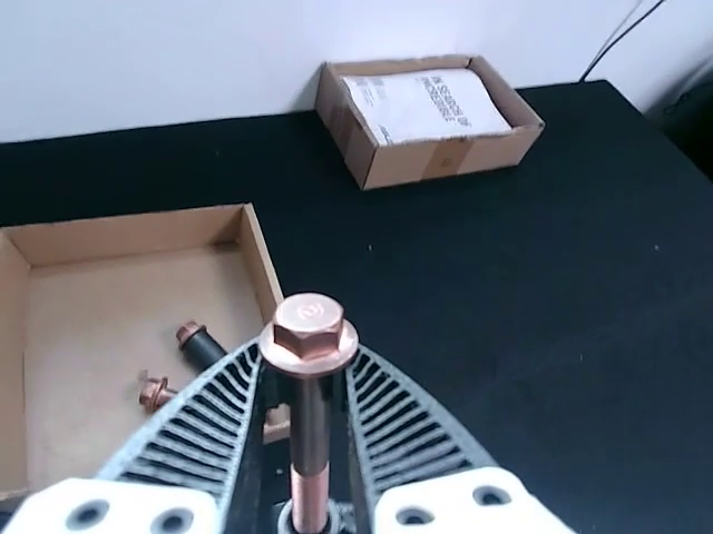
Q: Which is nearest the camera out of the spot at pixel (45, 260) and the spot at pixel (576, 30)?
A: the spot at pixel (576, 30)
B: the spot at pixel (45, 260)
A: B: the spot at pixel (45, 260)
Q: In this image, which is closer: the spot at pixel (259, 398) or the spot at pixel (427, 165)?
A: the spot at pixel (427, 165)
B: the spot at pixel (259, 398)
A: B: the spot at pixel (259, 398)
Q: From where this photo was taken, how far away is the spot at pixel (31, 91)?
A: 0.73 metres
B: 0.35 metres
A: B: 0.35 metres
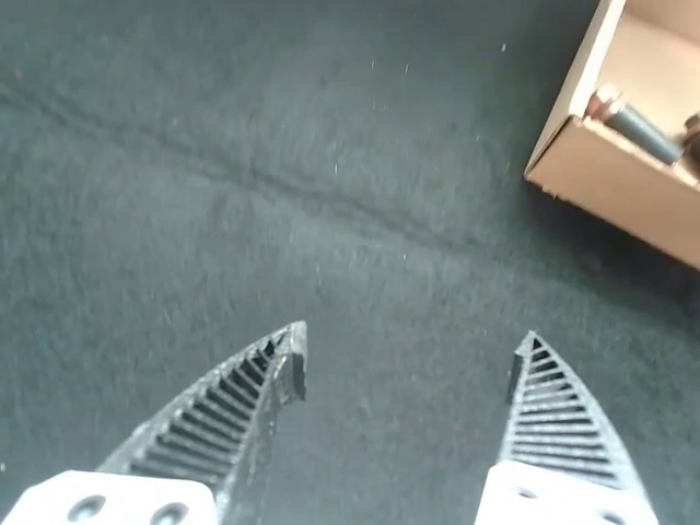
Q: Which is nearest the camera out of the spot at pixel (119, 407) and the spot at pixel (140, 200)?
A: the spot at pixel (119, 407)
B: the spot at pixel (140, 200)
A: A: the spot at pixel (119, 407)
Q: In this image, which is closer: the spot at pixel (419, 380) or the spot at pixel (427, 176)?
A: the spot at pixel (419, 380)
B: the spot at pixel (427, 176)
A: A: the spot at pixel (419, 380)
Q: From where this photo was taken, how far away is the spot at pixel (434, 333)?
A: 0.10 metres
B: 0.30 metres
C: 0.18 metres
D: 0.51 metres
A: C: 0.18 metres
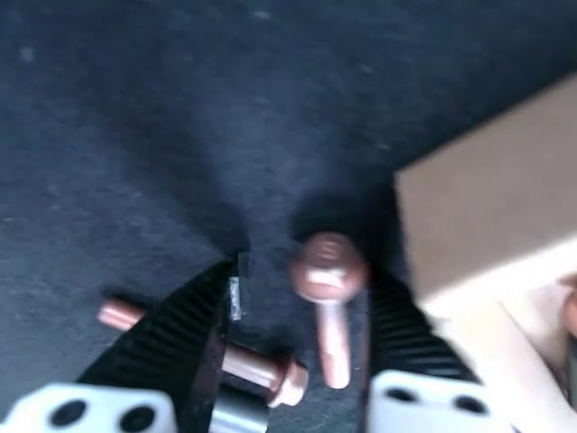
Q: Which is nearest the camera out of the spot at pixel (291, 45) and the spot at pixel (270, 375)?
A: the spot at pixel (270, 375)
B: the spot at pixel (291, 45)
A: B: the spot at pixel (291, 45)
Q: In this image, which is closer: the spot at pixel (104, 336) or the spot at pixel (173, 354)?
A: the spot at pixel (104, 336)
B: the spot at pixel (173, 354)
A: B: the spot at pixel (173, 354)
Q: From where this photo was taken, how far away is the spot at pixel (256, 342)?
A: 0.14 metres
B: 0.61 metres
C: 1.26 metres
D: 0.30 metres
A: A: 0.14 metres
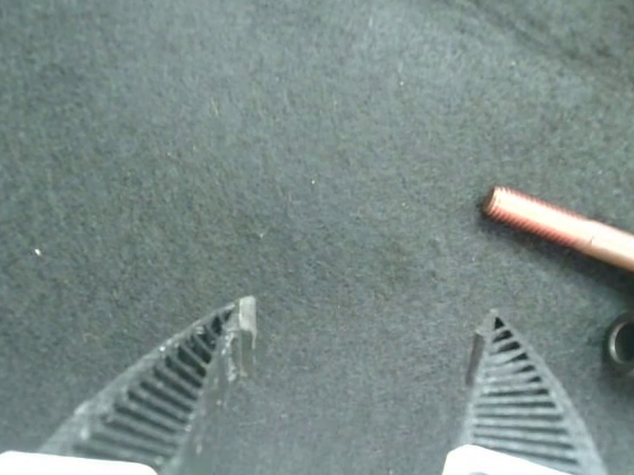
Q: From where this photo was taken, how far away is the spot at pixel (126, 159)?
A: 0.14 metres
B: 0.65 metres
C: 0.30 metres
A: A: 0.14 metres
